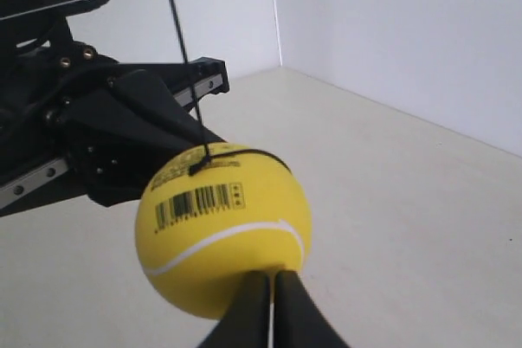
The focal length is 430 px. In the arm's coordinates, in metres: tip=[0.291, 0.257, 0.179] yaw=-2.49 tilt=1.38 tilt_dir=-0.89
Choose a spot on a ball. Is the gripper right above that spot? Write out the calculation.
Ball: pixel (222, 228)
Where the gripper would land: (273, 300)
Gap right in the image ≈ -0.010 m
Gap up in the image ≈ 0.002 m
Image right, in the arm's axes = (cos(yaw), sin(yaw)) = (cos(-2.49), sin(-2.49)) = (-0.795, -0.606)
Image up, in the arm's axes = (-sin(yaw), cos(yaw)) = (0.606, -0.795)
Move = gap right * image right + gap up * image up = -0.010 * (-0.795, -0.606) + 0.002 * (0.606, -0.795) = (0.009, 0.004) m
New position = tip + move = (0.291, 0.257) + (0.009, 0.004) = (0.300, 0.261) m
Distance to move = sqrt(0.009^2 + 0.004^2) = 0.010 m
Lined up (within 0.02 m)? 0.010 < 0.02, so yes
